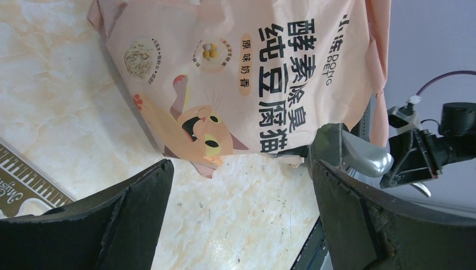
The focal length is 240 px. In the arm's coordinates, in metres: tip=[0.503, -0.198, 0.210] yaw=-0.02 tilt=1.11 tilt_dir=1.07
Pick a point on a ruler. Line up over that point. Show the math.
Ruler: at (27, 187)
Where the gripper would land: (131, 157)
Offset right in the picture ≈ -0.095 m
Offset up in the picture ≈ -0.024 m
Picture right, in the arm's axes = (cos(yaw), sin(yaw)) = (cos(-0.02), sin(-0.02)) = (1.000, -0.020)
Picture up, in the arm's axes = (-sin(yaw), cos(yaw)) = (0.020, 1.000)
Move = offset right × picture right + offset up × picture up = -0.095 × (1.000, -0.020) + (-0.024) × (0.020, 1.000) = (-0.095, -0.022) m
New position = tip + move = (0.503, -0.198) + (-0.095, -0.022) = (0.408, -0.220) m
Length of the move = √((-0.095)² + (-0.022)²) = 0.098 m
Lined up before the move (within 0.02 m)? 0.098 ≥ 0.02, so no
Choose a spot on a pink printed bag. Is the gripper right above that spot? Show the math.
Pink printed bag: at (245, 71)
Where the gripper would land: (131, 157)
Offset right in the picture ≈ 0.040 m
Offset up in the picture ≈ 0.077 m
Picture right, in the arm's axes = (cos(yaw), sin(yaw)) = (cos(-0.02), sin(-0.02)) = (1.000, -0.020)
Picture up, in the arm's axes = (-sin(yaw), cos(yaw)) = (0.020, 1.000)
Move = offset right × picture right + offset up × picture up = 0.040 × (1.000, -0.020) + 0.077 × (0.020, 1.000) = (0.042, 0.076) m
New position = tip + move = (0.503, -0.198) + (0.042, 0.076) = (0.545, -0.122) m
Length of the move = √(0.042² + 0.076²) = 0.087 m
Lined up (within 0.02 m)? 0.087 ≥ 0.02, so no
